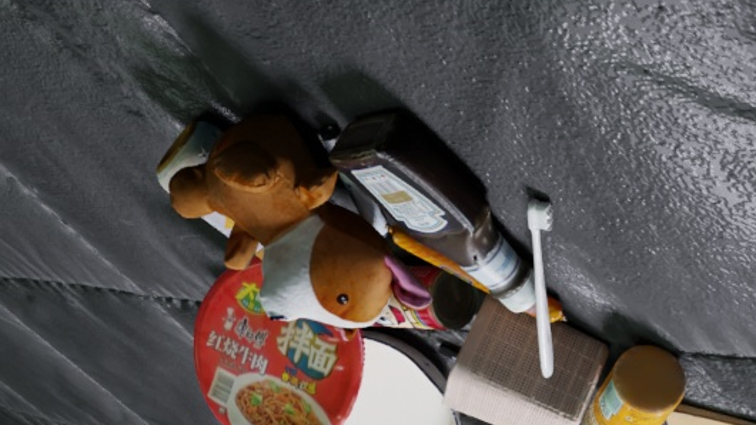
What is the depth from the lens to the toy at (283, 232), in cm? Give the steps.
Opposite edges: (223, 132), (371, 325)
Physical span across the view: about 18.9 cm
Apparent span = sqrt((371 - 223)^2 + (325 - 132)^2) = 243 px
Focal length: about 1310 px
Distance from the camera = focal length * physical span / apparent span = 1310 * 18.9 / 243 = 101.9 cm
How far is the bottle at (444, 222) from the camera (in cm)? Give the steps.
Opposite edges: (350, 122), (533, 307)
Physical span across the view: about 19.3 cm
Apparent span = sqrt((533 - 350)^2 + (307 - 122)^2) = 260 px
Distance from the camera = focal length * physical span / apparent span = 1310 * 19.3 / 260 = 97.2 cm
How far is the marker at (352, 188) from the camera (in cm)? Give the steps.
Opposite edges: (338, 131), (386, 238)
Physical span across the view: about 9.2 cm
Apparent span = sqrt((386 - 338)^2 + (238 - 131)^2) = 117 px
Distance from the camera = focal length * physical span / apparent span = 1310 * 9.2 / 117 = 103.0 cm
